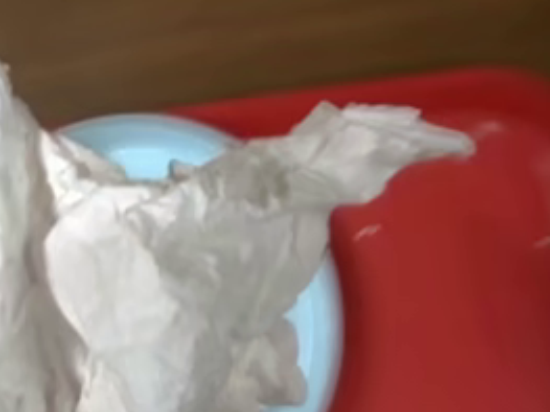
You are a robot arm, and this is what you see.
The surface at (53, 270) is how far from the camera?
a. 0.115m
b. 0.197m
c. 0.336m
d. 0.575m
a
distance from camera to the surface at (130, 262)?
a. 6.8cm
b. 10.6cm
b
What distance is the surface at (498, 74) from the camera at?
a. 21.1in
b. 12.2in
b
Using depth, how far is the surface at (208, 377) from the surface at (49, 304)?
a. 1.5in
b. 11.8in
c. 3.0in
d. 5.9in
a
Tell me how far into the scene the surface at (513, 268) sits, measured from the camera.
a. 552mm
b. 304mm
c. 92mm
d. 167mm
b
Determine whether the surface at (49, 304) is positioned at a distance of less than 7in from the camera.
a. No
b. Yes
b
